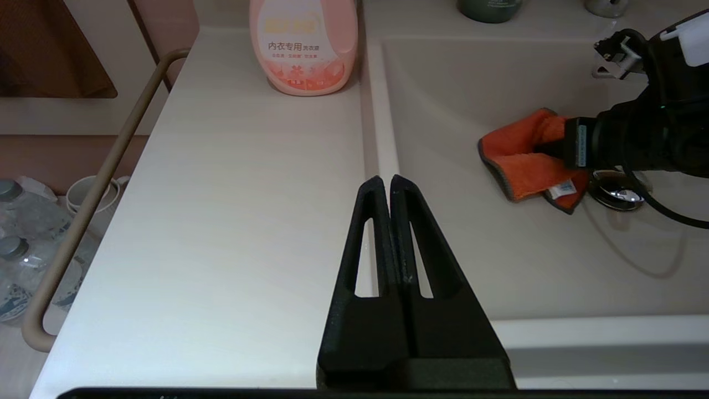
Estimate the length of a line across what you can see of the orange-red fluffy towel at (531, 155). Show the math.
True size ≈ 11.8 cm
Opposite edges: (516, 122), (555, 206)
Apparent size = sqrt((555 - 516)^2 + (206 - 122)^2) = 93 px
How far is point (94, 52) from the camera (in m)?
0.598
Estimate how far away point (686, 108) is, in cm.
28.6
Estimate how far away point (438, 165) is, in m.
0.436
